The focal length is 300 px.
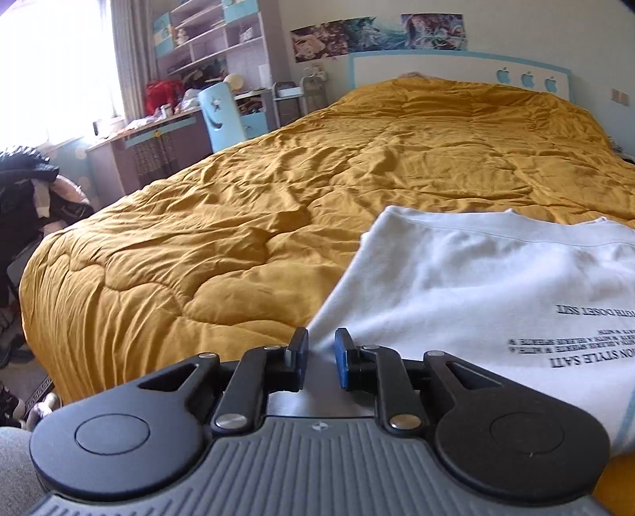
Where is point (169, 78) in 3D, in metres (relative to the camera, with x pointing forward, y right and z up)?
(2.099, -1.401, 1.745)

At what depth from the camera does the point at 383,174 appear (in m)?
0.490

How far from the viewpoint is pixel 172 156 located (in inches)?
92.89

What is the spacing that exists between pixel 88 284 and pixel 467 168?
24.01 inches

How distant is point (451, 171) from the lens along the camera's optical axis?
1.623ft

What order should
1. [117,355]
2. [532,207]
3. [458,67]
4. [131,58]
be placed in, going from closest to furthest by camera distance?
[117,355], [532,207], [458,67], [131,58]

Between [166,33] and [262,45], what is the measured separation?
1.034m

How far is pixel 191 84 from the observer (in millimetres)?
2156

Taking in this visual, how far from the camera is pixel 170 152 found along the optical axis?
2.328 m

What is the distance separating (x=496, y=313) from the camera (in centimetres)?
16.8

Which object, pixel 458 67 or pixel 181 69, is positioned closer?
pixel 458 67

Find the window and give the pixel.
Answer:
(52, 64)

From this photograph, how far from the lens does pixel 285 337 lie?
0.578ft

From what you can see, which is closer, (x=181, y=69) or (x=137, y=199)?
(x=137, y=199)

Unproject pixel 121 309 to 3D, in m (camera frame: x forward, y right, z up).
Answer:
(0.195, -0.156, -0.033)

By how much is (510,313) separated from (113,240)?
411mm

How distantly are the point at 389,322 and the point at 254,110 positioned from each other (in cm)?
208.5

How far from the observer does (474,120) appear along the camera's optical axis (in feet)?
3.899
